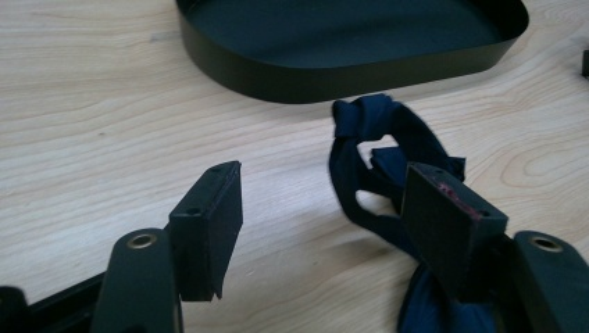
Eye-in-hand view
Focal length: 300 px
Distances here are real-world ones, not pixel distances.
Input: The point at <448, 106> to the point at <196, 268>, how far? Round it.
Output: 8 inches
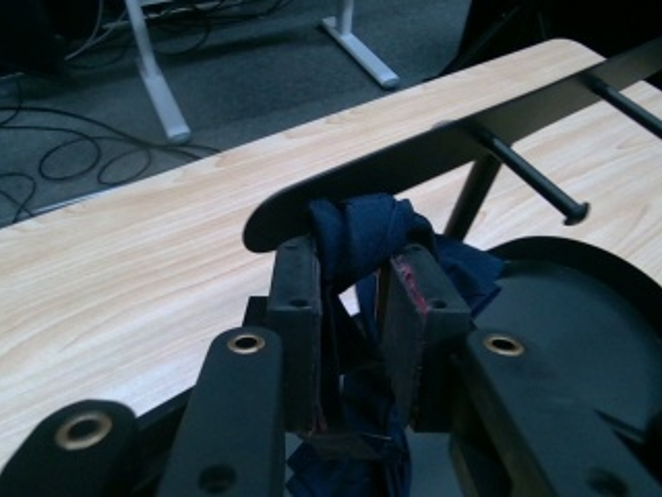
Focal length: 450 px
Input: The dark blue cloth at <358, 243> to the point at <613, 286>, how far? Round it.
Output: 12 inches
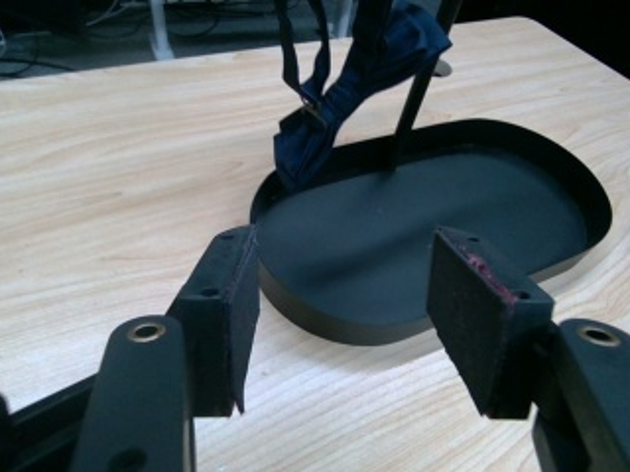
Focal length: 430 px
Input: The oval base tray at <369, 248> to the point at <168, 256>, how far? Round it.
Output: 6 inches
